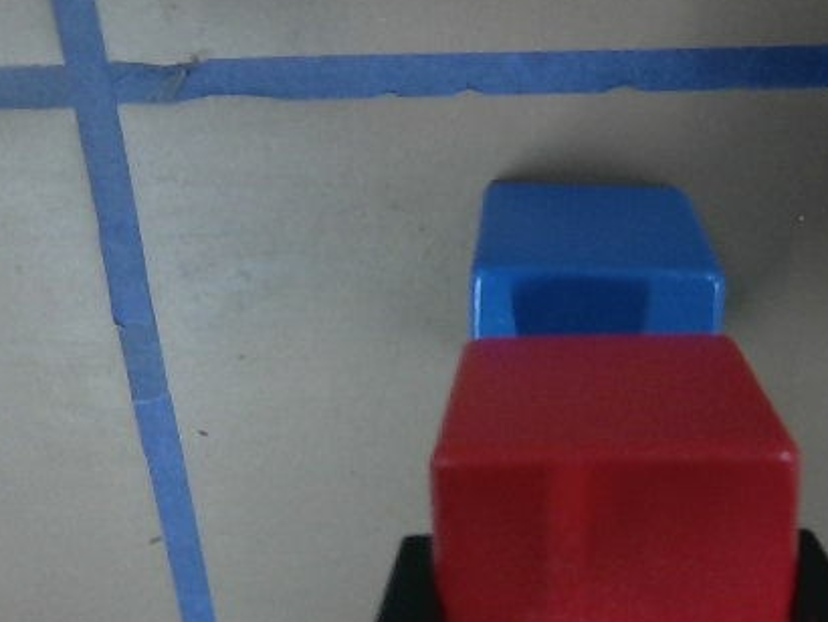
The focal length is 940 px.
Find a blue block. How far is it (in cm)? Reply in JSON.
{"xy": [574, 259], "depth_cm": 18.4}
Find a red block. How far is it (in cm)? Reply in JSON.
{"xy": [614, 471], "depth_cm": 13.0}
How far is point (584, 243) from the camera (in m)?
0.19
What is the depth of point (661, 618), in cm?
13.6
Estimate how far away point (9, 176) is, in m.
0.22
